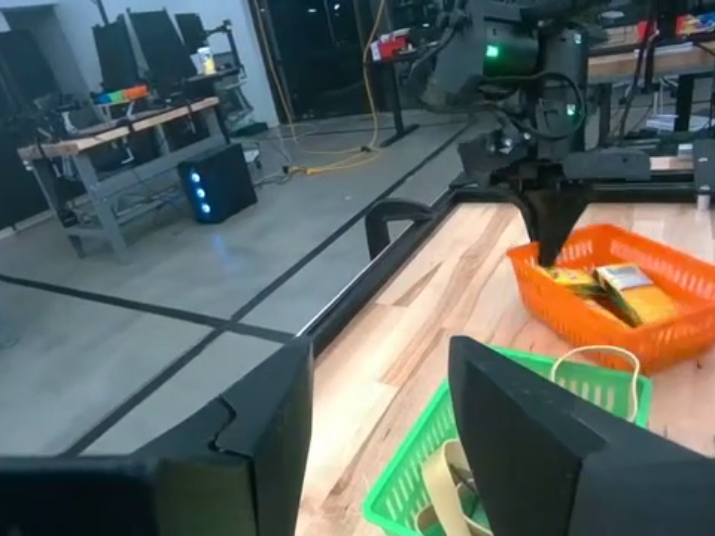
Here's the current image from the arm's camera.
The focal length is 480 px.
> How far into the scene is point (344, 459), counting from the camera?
Looks like 13.6 in.
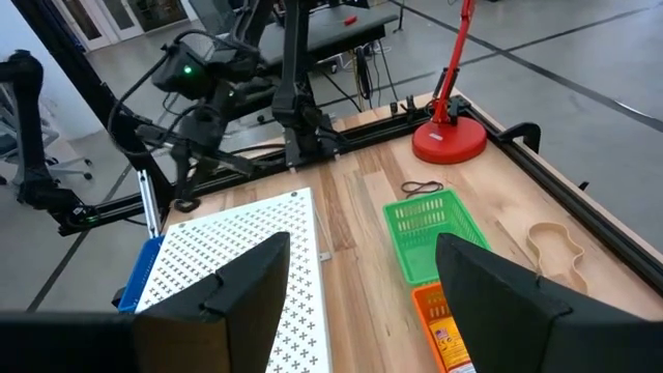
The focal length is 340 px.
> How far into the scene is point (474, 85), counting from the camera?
Looks like 108.4 in.
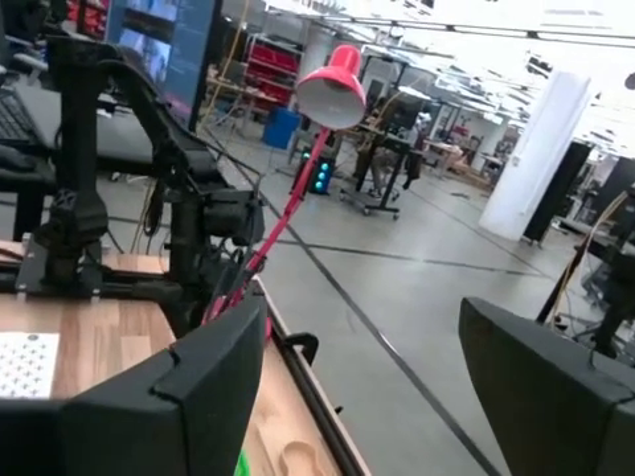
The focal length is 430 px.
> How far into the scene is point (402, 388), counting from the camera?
Looks like 92.6 in.
